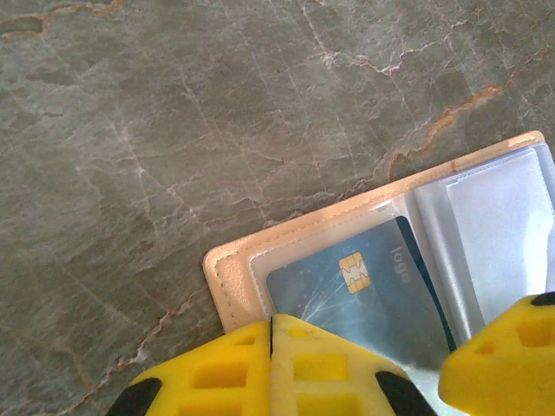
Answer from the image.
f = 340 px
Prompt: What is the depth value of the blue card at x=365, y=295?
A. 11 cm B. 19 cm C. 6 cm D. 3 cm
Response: A

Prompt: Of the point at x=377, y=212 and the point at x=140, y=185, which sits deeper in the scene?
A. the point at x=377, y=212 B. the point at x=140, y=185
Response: A

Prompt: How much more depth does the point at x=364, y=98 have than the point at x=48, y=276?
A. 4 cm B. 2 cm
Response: A

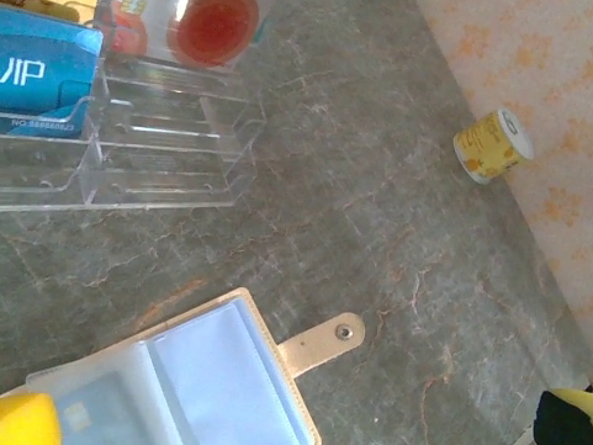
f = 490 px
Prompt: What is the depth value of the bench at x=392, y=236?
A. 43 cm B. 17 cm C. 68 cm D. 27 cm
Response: A

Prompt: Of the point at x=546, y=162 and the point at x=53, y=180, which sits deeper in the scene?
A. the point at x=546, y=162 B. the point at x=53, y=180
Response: A

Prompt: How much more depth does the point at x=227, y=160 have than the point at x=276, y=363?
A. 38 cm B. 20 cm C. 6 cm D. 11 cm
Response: C

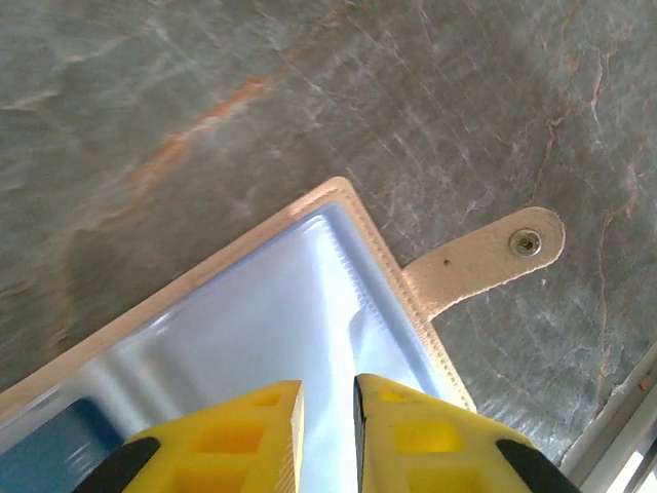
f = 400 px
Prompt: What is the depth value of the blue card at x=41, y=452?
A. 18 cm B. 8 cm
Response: B

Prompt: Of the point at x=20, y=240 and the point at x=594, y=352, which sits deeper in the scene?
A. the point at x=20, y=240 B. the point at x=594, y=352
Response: B

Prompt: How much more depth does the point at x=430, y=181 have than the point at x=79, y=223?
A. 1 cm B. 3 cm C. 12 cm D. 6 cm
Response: D

